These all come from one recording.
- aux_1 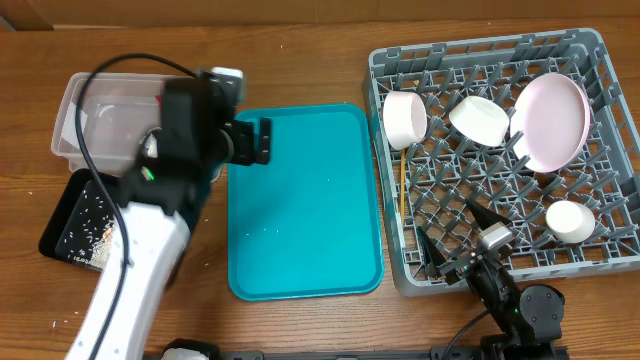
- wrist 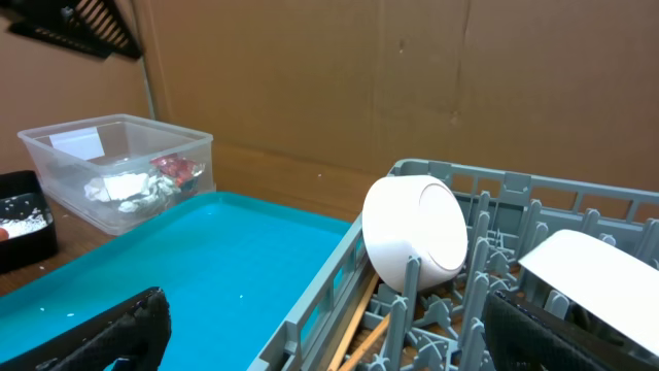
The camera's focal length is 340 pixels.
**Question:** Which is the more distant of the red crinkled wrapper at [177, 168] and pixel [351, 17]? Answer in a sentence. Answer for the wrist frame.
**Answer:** From the camera's viewpoint, the farther of the red crinkled wrapper at [177, 168] and pixel [351, 17] is pixel [351, 17].

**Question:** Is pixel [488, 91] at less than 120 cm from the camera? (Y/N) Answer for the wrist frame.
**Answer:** Y

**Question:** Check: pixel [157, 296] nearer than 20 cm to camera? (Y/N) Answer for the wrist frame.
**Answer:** Y

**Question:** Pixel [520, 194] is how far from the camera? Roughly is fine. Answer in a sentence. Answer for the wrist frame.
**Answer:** The camera is separated from pixel [520, 194] by 42 cm.

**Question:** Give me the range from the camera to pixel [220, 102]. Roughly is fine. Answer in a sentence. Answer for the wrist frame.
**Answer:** Relative to the camera, pixel [220, 102] sits at a depth of 84 cm.

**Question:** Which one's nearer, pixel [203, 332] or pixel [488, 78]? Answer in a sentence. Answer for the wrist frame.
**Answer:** Of pixel [203, 332] and pixel [488, 78], the one in front from the camera's view is pixel [203, 332].

